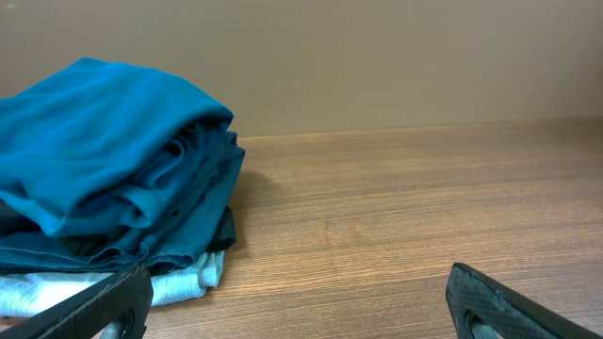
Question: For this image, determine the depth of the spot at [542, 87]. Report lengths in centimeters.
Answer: 63.6 cm

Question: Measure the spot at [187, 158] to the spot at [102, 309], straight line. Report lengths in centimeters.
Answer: 28.2 cm

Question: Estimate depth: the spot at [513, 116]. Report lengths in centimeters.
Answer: 66.8 cm

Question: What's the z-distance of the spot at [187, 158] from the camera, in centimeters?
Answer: 33.9 cm

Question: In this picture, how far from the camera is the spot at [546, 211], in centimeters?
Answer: 39.8 cm

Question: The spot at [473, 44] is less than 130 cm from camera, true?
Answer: yes

